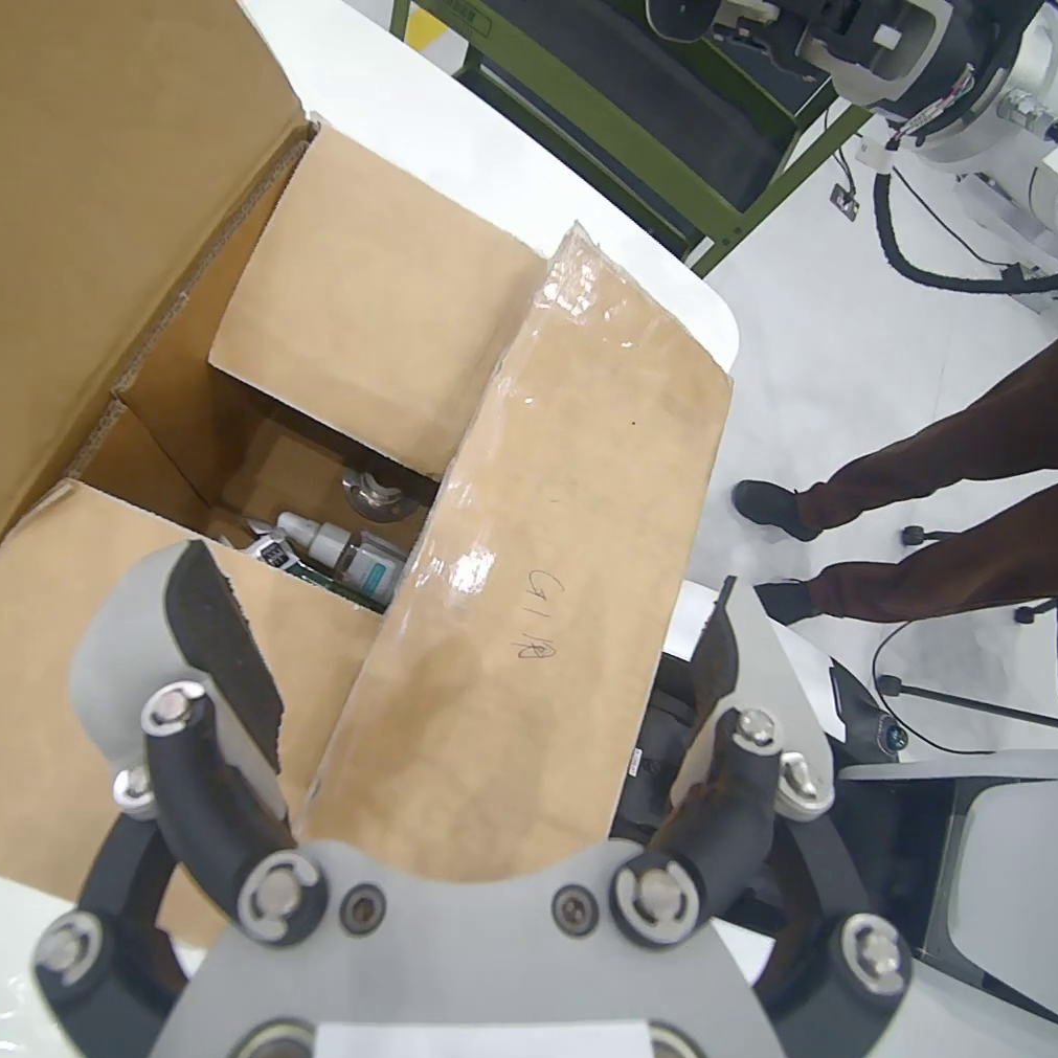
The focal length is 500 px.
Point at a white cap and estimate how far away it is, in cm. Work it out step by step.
Location: (322, 539)
Edges: (277, 518), (342, 551)
Span in the image = √((342 - 277)² + (551 - 518)²) = 73 px
Actual span ≈ 4.7 cm
Depth = focal length × actual span / span in the image = 500 × 4.7 / 73 = 32.2 cm
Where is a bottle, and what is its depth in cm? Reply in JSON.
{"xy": [369, 565], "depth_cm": 31.5}
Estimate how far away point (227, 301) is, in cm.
21.3
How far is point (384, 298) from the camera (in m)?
0.22
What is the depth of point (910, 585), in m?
0.98
